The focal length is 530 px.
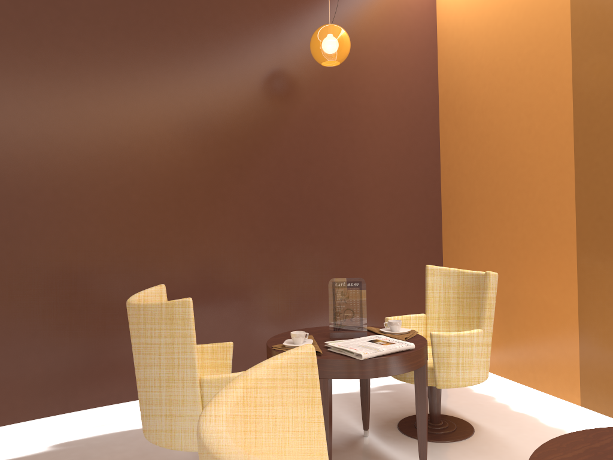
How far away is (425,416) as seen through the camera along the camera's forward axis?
8.97 feet

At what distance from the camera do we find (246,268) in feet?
13.8

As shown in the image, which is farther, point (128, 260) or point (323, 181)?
point (323, 181)

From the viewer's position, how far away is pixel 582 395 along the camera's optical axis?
3.42m

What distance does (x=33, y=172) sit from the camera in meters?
3.47

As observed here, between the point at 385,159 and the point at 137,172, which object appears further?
the point at 385,159

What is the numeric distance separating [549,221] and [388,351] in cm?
181

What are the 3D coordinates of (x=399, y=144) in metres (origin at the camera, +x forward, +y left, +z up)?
(4.73, -0.83, 0.76)

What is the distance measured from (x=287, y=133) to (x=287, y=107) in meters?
0.21

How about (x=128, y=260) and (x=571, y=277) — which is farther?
(x=128, y=260)

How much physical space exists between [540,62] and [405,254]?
6.20ft

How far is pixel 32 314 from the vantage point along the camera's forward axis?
345 centimetres

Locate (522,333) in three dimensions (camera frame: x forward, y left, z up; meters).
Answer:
(3.92, -1.60, -0.76)

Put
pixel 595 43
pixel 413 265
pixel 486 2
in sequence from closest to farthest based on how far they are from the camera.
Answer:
pixel 595 43
pixel 486 2
pixel 413 265

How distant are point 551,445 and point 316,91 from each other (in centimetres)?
352

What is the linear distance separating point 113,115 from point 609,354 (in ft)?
11.8

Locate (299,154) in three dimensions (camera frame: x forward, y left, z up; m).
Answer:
(4.39, 0.06, 0.63)

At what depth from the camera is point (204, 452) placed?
76 cm

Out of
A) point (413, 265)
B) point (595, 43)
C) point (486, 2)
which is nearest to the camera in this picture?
point (595, 43)

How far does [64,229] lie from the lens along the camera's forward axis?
357 centimetres

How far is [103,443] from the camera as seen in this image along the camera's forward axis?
3.28m

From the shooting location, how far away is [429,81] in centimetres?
484

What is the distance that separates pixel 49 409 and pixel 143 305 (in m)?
1.80
